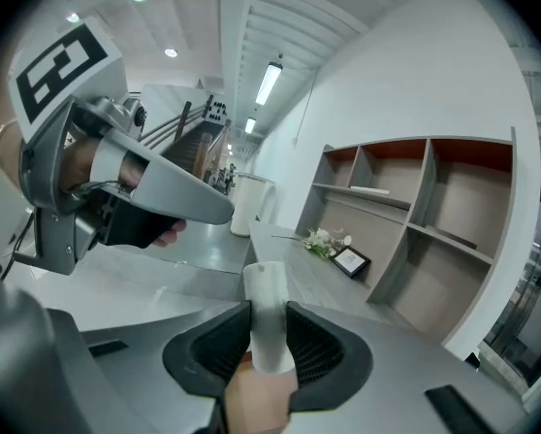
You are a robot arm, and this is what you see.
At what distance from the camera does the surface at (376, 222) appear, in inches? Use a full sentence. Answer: The estimated depth of the surface at (376, 222) from the camera is 21.5 inches.
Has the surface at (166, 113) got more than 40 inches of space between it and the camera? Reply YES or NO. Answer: YES
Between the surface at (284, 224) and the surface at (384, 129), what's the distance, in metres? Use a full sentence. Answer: The estimated distance from the surface at (384, 129) to the surface at (284, 224) is 1.133 metres.
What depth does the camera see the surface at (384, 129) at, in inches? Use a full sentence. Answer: In camera coordinates, the surface at (384, 129) has a depth of 22.9 inches.
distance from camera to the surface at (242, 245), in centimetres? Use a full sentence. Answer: The depth of the surface at (242, 245) is 153.8 centimetres.
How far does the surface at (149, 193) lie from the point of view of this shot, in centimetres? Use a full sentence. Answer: In camera coordinates, the surface at (149, 193) has a depth of 7.1 centimetres.
